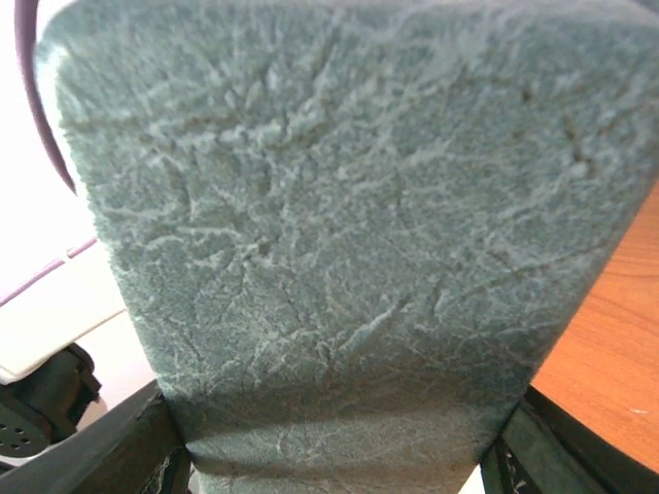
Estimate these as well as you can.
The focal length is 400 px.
Quick one: depth of point (x=425, y=396), in cm? Digits only.
7.4
how much behind point (x=270, y=470) is point (x=73, y=422)
Report lengths in cm. Digits only.
29.8
How much distance separates the camera from point (x=514, y=400), in cm? Digits only.
7.3
how far away is point (x=519, y=436) from the camera in this shot
Report lengths in cm. Digits only.
6.7
